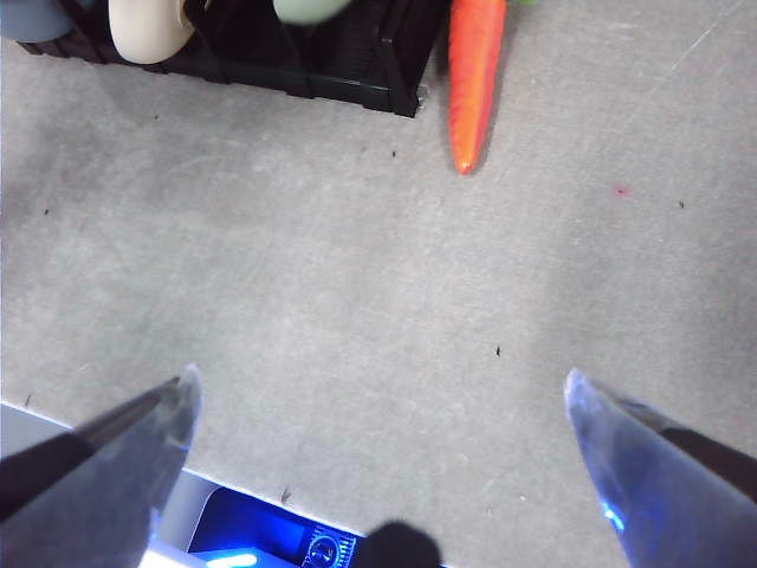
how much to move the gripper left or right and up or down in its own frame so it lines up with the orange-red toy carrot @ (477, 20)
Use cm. right 6.3 cm / up 10.7 cm
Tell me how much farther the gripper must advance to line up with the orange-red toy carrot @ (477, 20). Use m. 0.296 m
